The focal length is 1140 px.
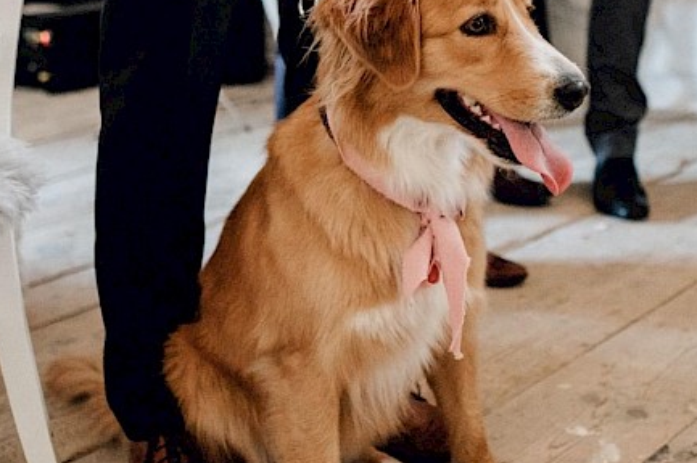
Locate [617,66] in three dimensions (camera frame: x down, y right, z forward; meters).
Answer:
(-0.40, 0.65, 2.72)

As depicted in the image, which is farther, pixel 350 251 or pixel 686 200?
pixel 686 200

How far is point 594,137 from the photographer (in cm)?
277

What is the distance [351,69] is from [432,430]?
60 centimetres

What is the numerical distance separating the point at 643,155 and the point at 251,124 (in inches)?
47.7

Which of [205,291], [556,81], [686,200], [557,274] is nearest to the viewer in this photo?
[556,81]

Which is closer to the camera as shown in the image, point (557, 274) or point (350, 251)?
point (350, 251)

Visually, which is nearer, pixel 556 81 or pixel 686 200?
pixel 556 81

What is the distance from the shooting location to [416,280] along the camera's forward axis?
1.38m

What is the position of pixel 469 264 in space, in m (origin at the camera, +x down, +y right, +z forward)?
(0.04, 0.15, 1.46)

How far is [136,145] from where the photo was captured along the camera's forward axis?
4.75ft

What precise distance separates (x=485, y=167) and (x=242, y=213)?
33 cm

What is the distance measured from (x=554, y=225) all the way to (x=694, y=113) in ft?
3.89

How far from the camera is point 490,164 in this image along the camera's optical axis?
1.47 meters

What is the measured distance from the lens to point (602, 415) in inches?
70.5

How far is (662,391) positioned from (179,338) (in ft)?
2.62

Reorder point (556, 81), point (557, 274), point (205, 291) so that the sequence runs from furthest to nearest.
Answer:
point (557, 274) > point (205, 291) > point (556, 81)

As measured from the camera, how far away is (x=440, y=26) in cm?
133

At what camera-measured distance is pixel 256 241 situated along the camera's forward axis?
1.46m

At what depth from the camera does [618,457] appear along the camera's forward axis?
5.48 ft

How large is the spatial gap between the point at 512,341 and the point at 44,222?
1.24 meters

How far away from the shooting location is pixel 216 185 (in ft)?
9.74

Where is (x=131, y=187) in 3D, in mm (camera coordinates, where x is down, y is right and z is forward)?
(-58, -276, 1468)
